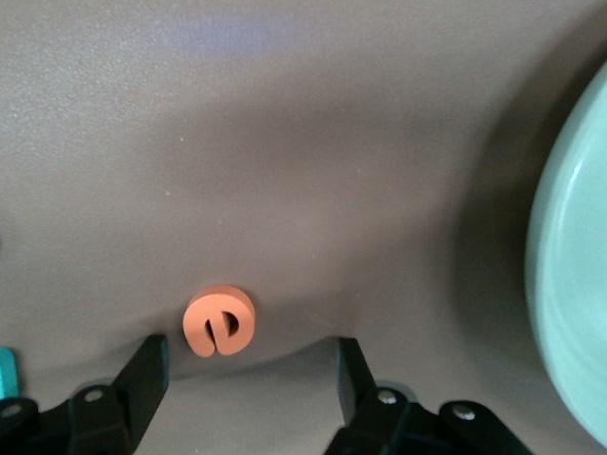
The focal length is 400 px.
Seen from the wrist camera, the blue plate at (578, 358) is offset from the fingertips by 4.6 inches to the right.
